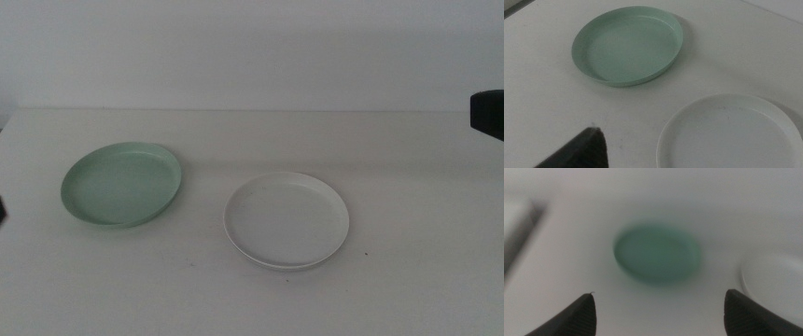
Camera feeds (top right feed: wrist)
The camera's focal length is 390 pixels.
Query: How far must I push the gripper forward so the fingertips line up with the white bowl located at 731,153? Use inches.
Result: The white bowl located at 731,153: 13.4 in.
Query: How far sideways must you move the gripper to be aligned with the white bowl located at 731,153? Use inches.
Result: 1.1 in to the right, roughly.
